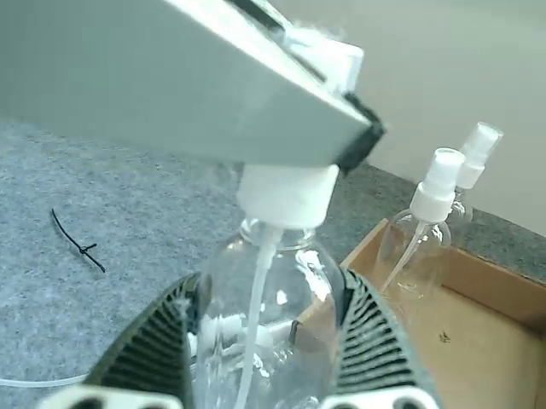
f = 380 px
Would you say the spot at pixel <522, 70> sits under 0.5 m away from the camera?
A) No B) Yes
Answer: B)
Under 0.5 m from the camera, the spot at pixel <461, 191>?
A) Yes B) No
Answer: A)
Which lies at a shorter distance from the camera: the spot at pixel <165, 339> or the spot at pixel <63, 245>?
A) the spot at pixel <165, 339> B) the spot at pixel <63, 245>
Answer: A)
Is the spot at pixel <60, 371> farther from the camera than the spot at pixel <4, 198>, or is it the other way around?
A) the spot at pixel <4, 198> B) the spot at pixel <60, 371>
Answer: A)
